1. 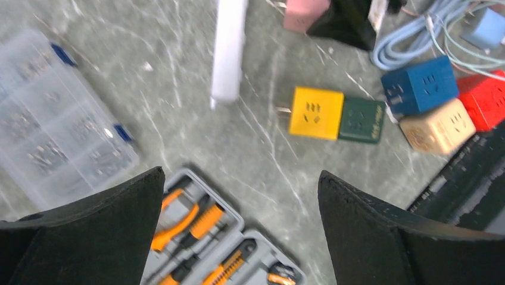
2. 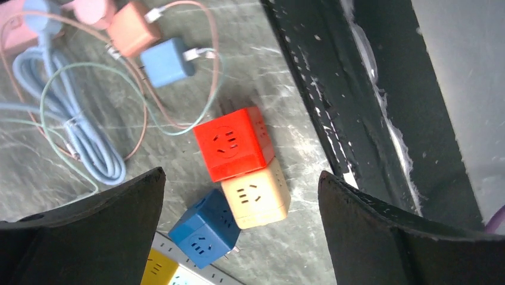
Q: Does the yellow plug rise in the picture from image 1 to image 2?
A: no
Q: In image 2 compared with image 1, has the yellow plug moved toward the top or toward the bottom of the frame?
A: toward the bottom
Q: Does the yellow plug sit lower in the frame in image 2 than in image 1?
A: yes
